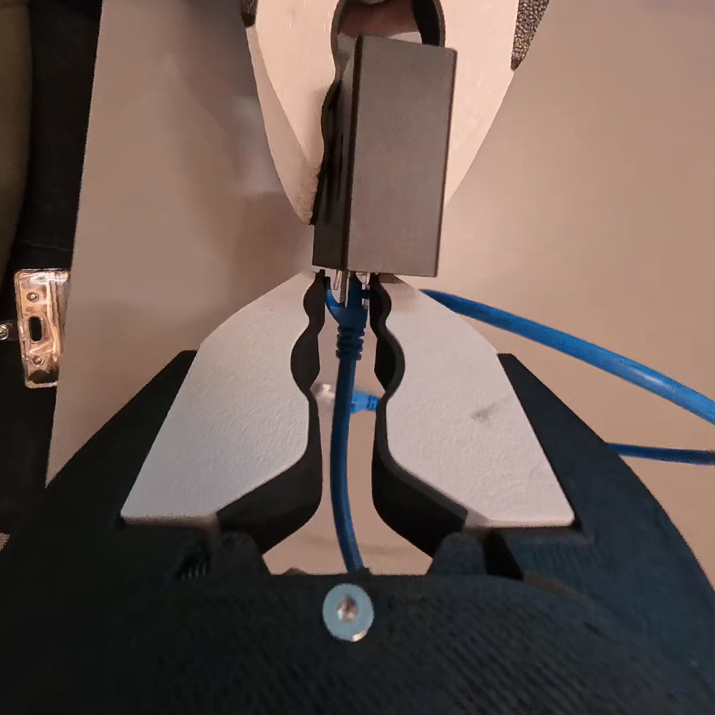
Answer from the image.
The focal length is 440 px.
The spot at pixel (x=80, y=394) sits 25.3 cm from the camera.
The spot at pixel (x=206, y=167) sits 23.7 cm from the camera.
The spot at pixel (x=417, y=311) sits 10.8 cm from the camera.
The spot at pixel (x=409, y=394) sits 8.6 cm from the camera.
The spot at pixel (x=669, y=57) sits 25.7 cm from the camera.
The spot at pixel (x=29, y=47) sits 22.5 cm from the camera.
